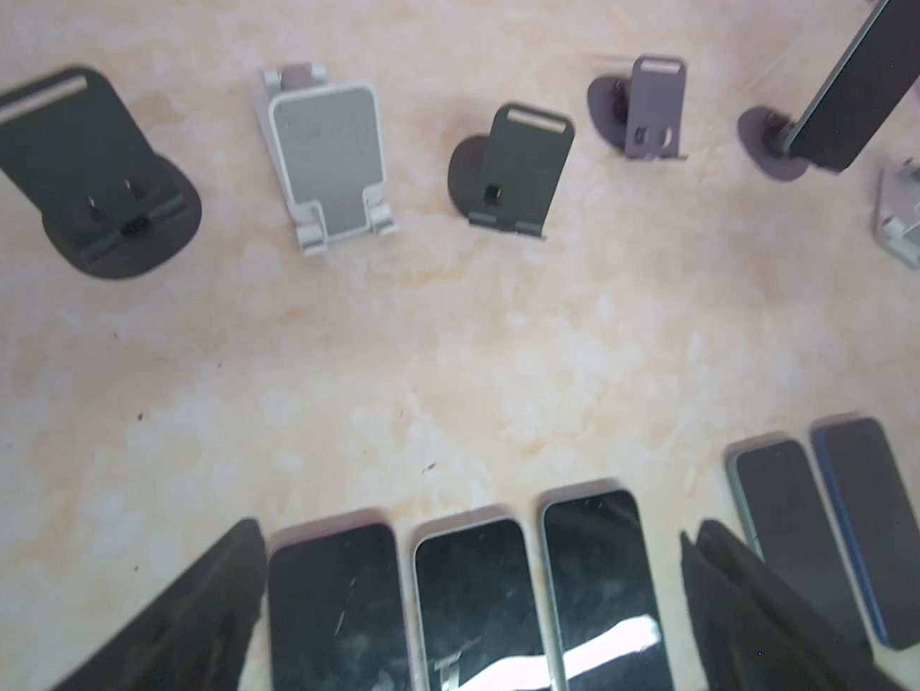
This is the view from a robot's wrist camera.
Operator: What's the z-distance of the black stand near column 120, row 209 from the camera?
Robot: 26.3 centimetres or so.
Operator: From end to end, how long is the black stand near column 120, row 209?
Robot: Roughly 11.5 centimetres at its longest.
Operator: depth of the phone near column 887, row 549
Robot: I'd say 36.5 centimetres.
